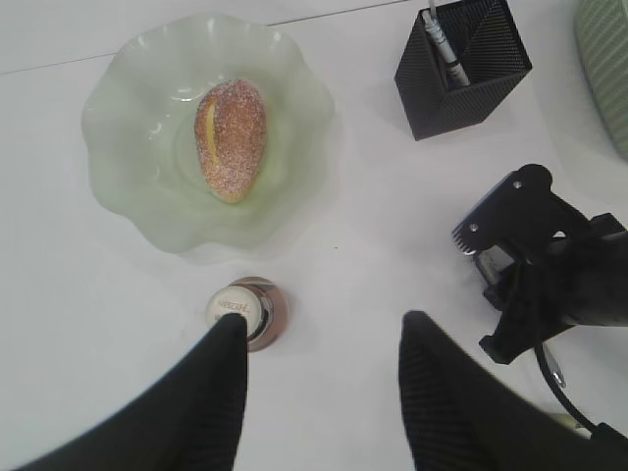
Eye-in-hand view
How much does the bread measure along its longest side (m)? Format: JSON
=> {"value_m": 0.110}
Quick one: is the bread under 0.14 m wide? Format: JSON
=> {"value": true}
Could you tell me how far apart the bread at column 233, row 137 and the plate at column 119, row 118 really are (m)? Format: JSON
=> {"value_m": 0.116}
